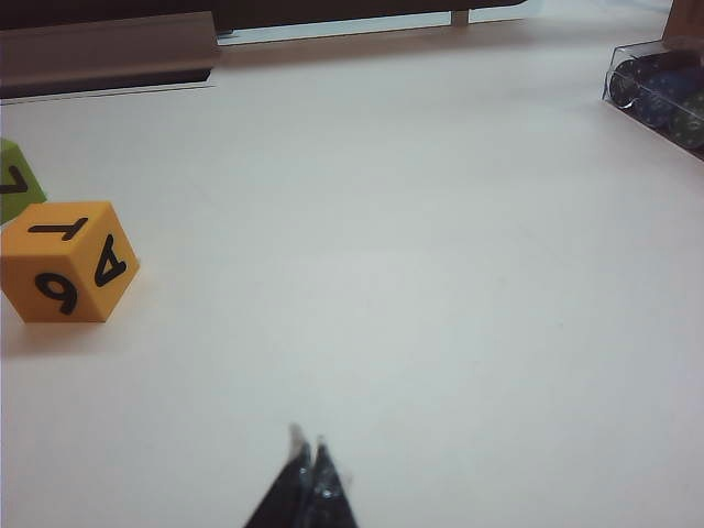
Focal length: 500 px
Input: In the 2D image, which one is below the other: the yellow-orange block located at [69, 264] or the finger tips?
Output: the finger tips
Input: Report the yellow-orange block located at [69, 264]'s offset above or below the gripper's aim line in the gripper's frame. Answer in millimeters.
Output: down by 55
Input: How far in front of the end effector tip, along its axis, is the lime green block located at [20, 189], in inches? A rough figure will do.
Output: 11
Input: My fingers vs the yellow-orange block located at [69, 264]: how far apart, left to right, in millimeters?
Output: left by 144
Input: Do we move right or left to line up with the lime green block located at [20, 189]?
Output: left
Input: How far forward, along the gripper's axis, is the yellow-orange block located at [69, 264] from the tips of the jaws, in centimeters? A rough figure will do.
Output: 16
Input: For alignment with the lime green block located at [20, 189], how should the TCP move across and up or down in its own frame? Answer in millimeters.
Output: left by 255, then down by 71
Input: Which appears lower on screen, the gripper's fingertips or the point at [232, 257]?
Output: the gripper's fingertips
